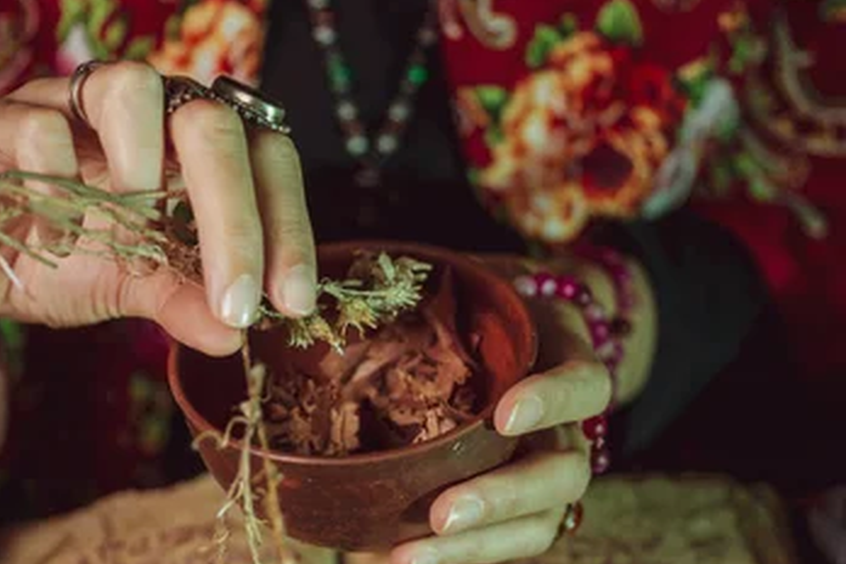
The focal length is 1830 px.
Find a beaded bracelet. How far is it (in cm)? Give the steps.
Position in the image: (596, 331)
Opposite edges: (587, 254), (608, 467)
Apparent size = sqrt((608 - 587)^2 + (467 - 254)^2) = 214 px
Physical size ≈ 9.2 cm
Depth = focal length * physical size / apparent size = 1830 * 9.2 / 214 = 78.7 cm
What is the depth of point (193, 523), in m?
0.750
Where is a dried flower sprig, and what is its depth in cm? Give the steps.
Position in the image: (356, 302)
Opposite edges: (288, 334), (429, 271)
Apparent size = sqrt((429 - 288)^2 + (334 - 271)^2) = 154 px
Physical size ≈ 5.3 cm
Depth = focal length * physical size / apparent size = 1830 * 5.3 / 154 = 63.0 cm
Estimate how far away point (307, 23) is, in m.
0.875
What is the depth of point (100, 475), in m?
0.886
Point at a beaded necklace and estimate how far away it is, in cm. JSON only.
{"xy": [339, 66], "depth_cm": 87.8}
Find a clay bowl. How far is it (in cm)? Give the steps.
Position in the image: (382, 472)
Opposite edges: (217, 477), (533, 346)
Apparent size = sqrt((533 - 217)^2 + (477 - 346)^2) = 342 px
Physical size ≈ 11.3 cm
Depth = focal length * physical size / apparent size = 1830 * 11.3 / 342 = 60.5 cm
